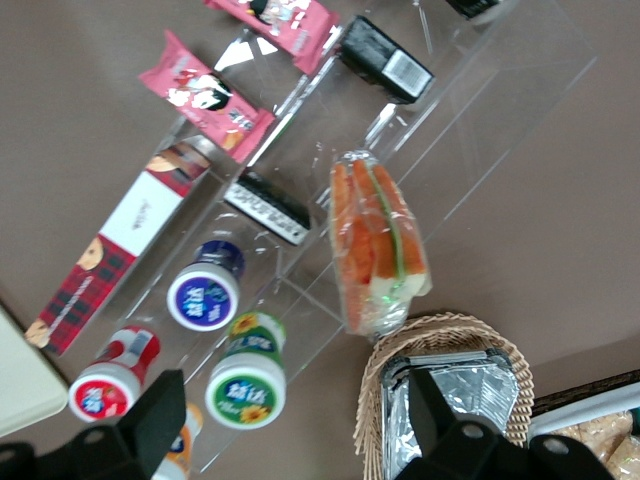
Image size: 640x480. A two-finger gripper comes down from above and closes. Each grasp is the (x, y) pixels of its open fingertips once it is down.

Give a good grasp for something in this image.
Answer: [[169, 266], [249, 303]]

